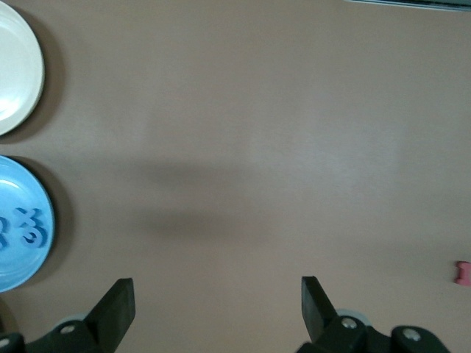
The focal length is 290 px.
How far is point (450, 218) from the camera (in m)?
0.387
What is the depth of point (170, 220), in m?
0.403
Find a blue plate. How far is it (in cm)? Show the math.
Position in the image: (26, 213)
Endpoints: (27, 170), (27, 280)
Size in pixels = 280 - 170 = 110 px
True size ≈ 15.3 cm
Depth = focal length × true size / size in pixels = 290 × 15.3 / 110 = 40.3 cm
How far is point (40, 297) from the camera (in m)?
0.416
